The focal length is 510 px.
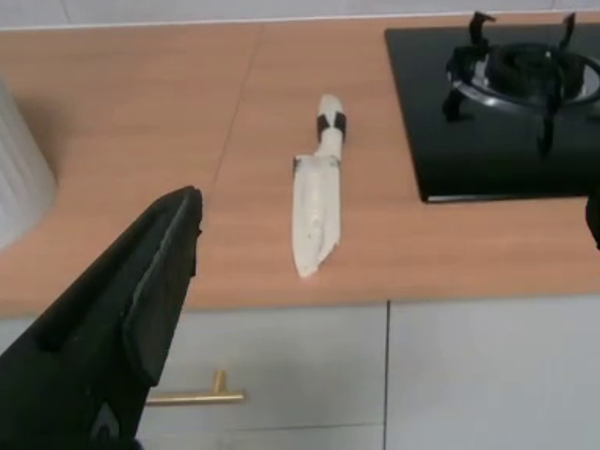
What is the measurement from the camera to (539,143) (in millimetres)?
485

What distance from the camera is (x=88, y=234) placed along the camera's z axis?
0.45 m

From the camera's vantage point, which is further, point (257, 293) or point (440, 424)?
point (440, 424)

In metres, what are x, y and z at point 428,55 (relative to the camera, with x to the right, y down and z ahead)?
(0.163, -0.215, 0.634)

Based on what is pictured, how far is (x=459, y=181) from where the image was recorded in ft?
1.49

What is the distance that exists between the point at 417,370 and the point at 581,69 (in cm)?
40.4

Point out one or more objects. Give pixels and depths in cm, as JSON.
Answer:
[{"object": "knife", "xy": [315, 206], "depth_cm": 43.5}]

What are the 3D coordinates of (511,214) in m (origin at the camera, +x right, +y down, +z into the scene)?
(0.181, -0.009, 0.424)

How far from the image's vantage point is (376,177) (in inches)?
18.51

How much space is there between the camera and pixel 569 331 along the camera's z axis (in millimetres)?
434

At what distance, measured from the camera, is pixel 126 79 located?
648 mm

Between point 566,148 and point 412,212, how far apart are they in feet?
0.60

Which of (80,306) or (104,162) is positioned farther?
(104,162)

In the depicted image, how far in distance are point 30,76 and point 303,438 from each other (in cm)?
54.8

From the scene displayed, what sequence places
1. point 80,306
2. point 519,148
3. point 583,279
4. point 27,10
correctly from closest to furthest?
point 80,306 → point 583,279 → point 519,148 → point 27,10

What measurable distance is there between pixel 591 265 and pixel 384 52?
392 millimetres

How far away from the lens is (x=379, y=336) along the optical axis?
45.3 cm

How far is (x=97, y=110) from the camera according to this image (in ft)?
1.95
